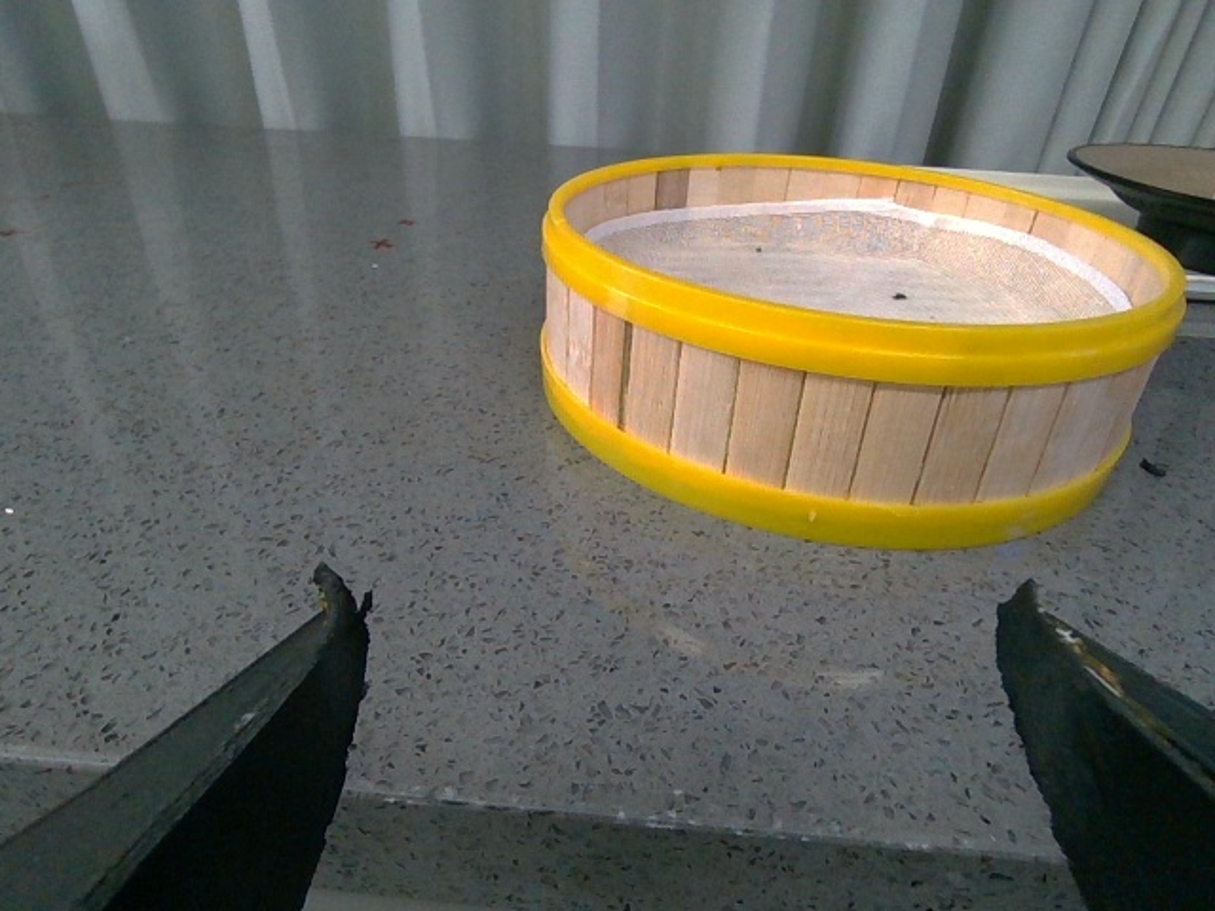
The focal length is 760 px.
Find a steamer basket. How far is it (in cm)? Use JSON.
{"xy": [855, 363], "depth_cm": 18.9}
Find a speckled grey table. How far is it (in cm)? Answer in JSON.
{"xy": [287, 342], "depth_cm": 32.3}
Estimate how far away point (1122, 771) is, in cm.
7.8
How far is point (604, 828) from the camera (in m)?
0.147
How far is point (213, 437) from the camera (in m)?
0.256
